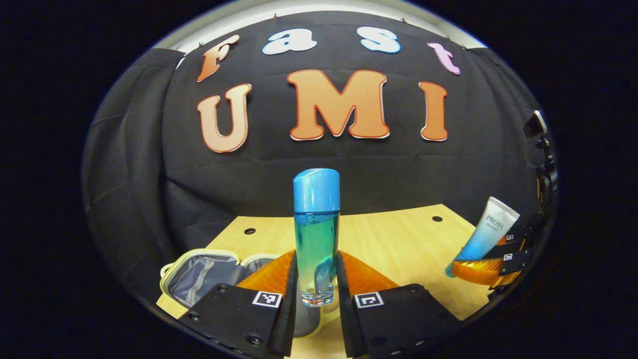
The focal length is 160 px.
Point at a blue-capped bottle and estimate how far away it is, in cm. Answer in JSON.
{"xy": [315, 182], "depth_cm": 11.2}
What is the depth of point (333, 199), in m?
0.12
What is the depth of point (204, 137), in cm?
55.8
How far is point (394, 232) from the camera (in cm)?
58.7
